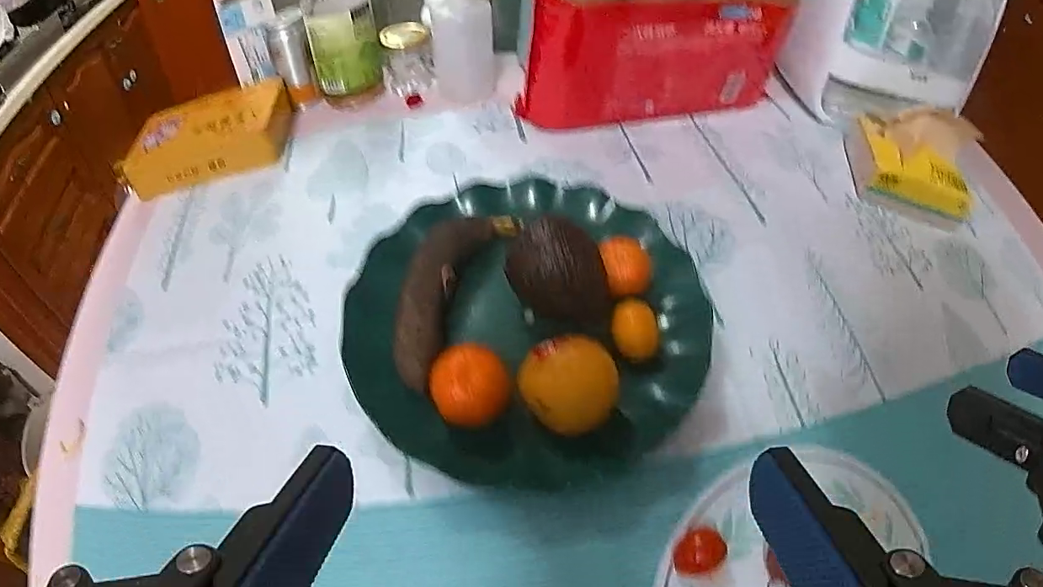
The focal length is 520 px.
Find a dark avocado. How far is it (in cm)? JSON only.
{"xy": [556, 279], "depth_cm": 31.0}
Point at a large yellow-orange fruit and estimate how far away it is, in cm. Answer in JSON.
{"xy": [568, 384], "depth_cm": 27.3}
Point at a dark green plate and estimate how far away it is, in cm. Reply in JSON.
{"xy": [682, 379], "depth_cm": 30.9}
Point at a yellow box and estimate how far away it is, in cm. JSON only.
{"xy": [208, 144], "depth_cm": 40.6}
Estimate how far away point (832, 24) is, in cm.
42.2
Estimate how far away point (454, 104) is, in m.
0.504
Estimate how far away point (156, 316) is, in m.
0.343
